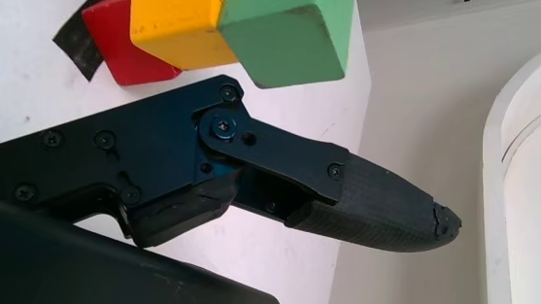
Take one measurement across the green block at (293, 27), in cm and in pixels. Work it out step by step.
Actual size ≈ 6.1 cm
Endpoints: (219, 27), (350, 27)
Size in pixels = 350 − 219 = 131 px
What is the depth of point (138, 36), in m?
0.187
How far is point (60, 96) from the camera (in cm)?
20.9
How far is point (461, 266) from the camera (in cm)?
69.0
